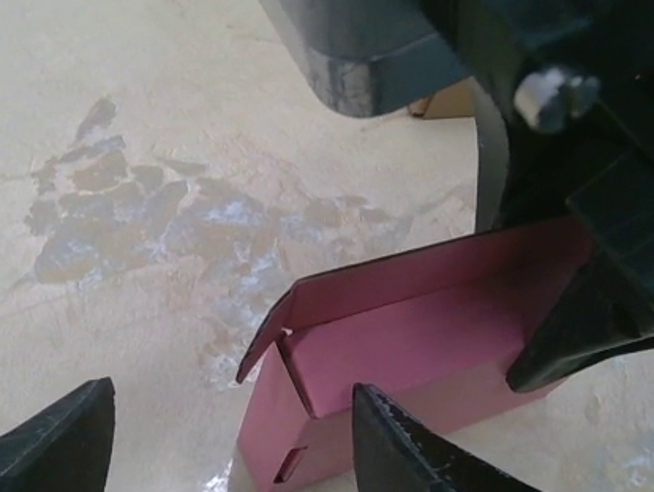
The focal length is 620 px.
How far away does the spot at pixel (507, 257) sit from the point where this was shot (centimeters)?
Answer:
Roughly 18.0 centimeters
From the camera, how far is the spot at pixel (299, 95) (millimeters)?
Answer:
Roughly 346 millimeters
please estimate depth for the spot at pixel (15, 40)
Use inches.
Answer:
Roughly 13.0 inches
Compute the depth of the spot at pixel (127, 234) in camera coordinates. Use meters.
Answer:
Roughly 0.264 meters
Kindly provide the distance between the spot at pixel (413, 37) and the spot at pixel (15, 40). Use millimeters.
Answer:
Roughly 336 millimeters
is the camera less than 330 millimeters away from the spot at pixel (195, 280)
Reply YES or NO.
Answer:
YES
